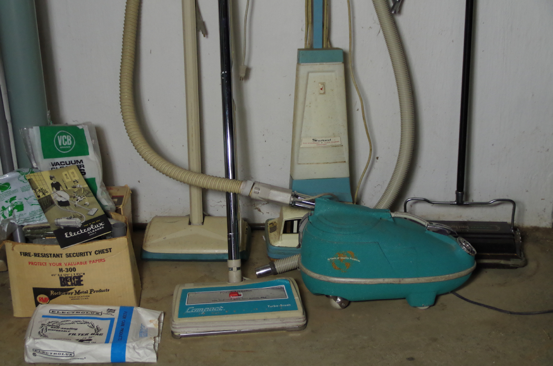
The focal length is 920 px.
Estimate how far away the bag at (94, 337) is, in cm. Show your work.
Edges: (25, 333), (161, 333)
Real size: about 34.9 cm
Size in pixels = 161 - 25 = 136 px
Depth = focal length * real size / size in pixels = 920 * 34.9 / 136 = 236.1 cm
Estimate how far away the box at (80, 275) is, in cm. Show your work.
Edges: (9, 281), (136, 263)
Real size: about 35.0 cm
Size in pixels = sqrt((136 - 9)^2 + (281 - 263)^2) = 128 px
Depth = focal length * real size / size in pixels = 920 * 35.0 / 128 = 251.6 cm
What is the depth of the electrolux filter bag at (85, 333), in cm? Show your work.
Edges: (25, 333), (160, 333)
Real size: about 34.8 cm
Size in pixels = 160 - 25 = 135 px
Depth = focal length * real size / size in pixels = 920 * 34.8 / 135 = 237.2 cm
